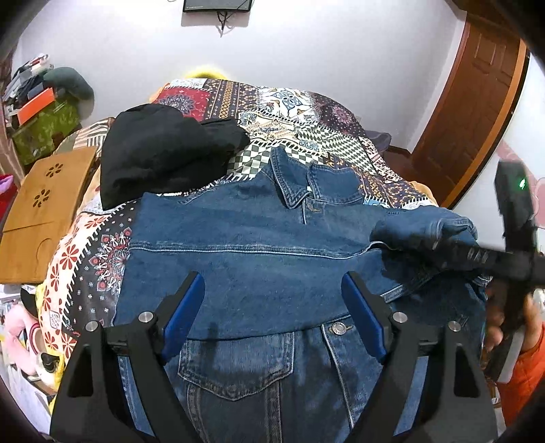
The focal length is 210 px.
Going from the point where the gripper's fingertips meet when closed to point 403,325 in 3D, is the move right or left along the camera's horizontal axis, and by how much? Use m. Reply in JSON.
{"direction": "right", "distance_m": 0.052}

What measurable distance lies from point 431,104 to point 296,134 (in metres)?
2.132

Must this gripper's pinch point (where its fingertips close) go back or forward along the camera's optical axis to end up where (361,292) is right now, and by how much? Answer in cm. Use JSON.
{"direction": "back", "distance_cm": 4.0}

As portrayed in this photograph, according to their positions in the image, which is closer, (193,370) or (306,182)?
(193,370)

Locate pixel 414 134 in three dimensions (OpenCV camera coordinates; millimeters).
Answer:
(1570, -967, 1810)

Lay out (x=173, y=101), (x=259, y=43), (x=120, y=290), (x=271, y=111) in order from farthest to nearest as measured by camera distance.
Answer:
(x=259, y=43)
(x=271, y=111)
(x=173, y=101)
(x=120, y=290)

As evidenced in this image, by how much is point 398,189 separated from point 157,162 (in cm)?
55.2

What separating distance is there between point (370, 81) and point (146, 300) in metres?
1.913

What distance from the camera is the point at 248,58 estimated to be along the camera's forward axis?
105.9 cm

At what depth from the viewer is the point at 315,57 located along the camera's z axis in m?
1.120

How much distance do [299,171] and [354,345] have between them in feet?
0.997

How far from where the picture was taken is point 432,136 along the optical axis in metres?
1.555

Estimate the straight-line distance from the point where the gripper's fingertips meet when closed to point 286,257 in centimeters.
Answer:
12.5

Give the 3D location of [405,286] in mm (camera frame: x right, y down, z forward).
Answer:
(176, 87, 230)

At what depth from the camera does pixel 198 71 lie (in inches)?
41.15

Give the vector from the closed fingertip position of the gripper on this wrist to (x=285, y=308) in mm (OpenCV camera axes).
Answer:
(13, 58, 78)

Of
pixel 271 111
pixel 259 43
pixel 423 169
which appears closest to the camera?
pixel 271 111

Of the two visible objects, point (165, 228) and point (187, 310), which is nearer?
point (187, 310)

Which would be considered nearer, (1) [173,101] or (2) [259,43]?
(1) [173,101]

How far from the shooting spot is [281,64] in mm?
1139

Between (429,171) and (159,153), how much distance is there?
2.288m

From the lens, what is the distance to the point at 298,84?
1.284m

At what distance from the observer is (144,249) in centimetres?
22.6

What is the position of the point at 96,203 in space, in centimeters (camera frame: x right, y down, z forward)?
(-34.8, -3.3, 30.0)

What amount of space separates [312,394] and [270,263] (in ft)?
0.502

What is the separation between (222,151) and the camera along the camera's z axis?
1.058 ft

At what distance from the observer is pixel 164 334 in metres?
0.063
